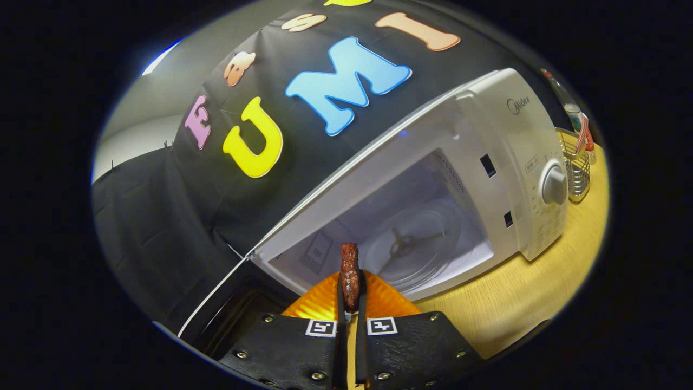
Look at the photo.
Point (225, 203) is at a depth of 27.8 inches.
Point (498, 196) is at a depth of 4.5 inches.
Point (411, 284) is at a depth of 8.6 inches.
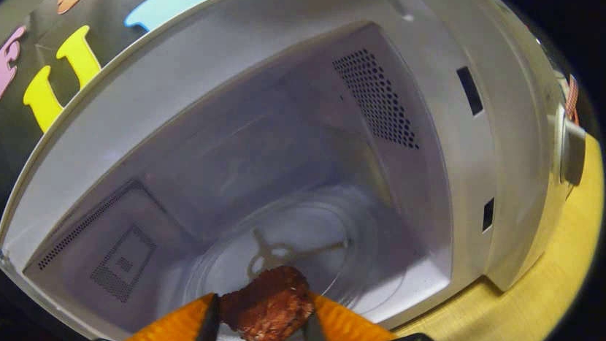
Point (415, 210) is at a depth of 5.3 inches.
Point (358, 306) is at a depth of 5.3 inches.
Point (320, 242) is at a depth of 8.4 inches.
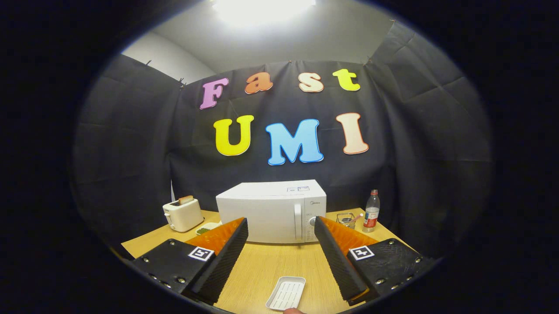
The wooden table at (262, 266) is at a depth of 13.2 inches.
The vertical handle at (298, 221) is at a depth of 16.8 inches.
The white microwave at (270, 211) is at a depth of 17.6 inches.
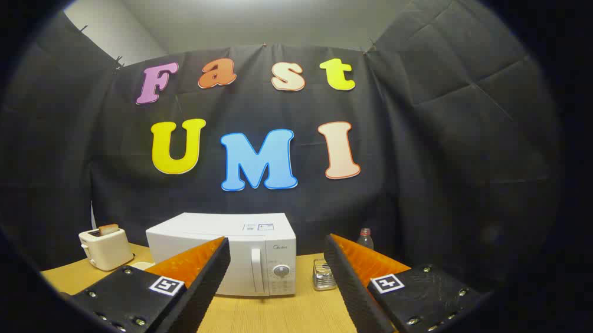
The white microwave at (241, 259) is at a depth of 15.5 inches.
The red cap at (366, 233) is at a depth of 19.7 inches.
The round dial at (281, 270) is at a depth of 16.0 inches.
